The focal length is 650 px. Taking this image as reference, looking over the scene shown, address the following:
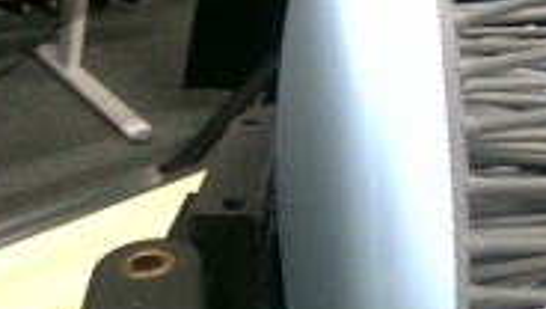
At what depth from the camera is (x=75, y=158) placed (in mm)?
1621

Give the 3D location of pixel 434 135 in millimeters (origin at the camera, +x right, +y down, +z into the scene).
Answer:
(16, -2, 63)

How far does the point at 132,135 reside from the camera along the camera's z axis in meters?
1.709

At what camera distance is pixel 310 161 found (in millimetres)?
65

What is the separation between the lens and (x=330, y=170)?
0.063m

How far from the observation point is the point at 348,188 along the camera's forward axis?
0.062 m

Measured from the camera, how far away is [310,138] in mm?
65

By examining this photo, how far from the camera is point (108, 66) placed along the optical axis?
78.35 inches

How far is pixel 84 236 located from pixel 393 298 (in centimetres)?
47.9

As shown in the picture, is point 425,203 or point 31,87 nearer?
point 425,203

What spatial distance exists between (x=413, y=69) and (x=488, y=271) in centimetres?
2.9

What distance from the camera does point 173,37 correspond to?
2.259 meters

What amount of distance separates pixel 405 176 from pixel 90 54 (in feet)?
6.785

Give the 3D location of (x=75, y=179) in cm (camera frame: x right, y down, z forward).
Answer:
(-44.7, 5.6, 155.7)

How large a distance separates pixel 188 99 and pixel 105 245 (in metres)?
1.461

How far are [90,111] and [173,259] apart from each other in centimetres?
178.4

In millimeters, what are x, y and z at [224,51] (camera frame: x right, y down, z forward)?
(-123, -270, 1712)

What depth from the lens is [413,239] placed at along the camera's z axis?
0.061 metres
